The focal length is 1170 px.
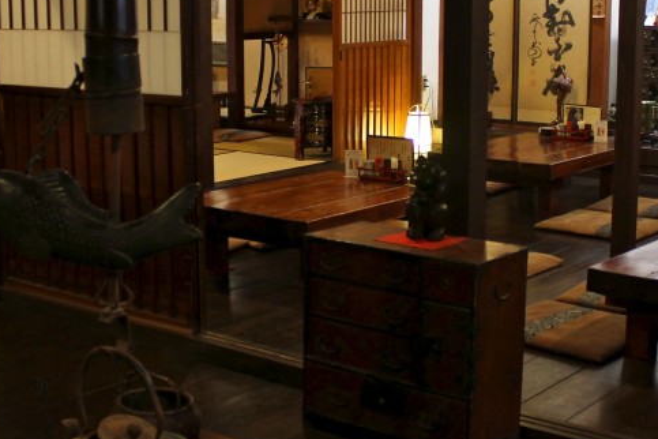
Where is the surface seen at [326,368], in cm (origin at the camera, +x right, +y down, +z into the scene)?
(-1, 56, 445)

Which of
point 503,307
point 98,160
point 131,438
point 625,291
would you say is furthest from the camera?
point 98,160

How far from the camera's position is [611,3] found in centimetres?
1005

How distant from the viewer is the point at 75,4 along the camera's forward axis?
5.93m

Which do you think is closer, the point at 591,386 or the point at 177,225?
the point at 177,225

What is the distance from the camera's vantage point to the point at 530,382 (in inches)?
196

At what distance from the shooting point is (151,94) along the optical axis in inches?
221

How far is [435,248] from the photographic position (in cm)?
416

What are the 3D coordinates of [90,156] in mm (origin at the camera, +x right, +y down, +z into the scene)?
(-1247, -332, 6069)

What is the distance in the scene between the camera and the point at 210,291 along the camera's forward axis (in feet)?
21.0

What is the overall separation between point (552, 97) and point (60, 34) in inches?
213

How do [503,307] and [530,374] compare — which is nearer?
[503,307]

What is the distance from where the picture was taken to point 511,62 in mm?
10464

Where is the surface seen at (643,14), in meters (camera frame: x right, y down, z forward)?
(1.70, -1.11, 6.29)

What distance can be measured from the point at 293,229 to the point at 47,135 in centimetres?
249

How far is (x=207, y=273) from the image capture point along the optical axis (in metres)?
6.42

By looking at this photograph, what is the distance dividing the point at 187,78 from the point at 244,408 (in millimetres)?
1580

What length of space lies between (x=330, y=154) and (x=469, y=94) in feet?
18.6

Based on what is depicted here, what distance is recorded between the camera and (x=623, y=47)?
6.29 metres

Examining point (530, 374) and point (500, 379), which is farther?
point (530, 374)

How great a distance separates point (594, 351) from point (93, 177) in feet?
8.77

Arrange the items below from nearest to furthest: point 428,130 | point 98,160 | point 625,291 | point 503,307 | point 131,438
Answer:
point 131,438 < point 503,307 < point 625,291 < point 98,160 < point 428,130

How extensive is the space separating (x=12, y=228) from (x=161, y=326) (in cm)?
272
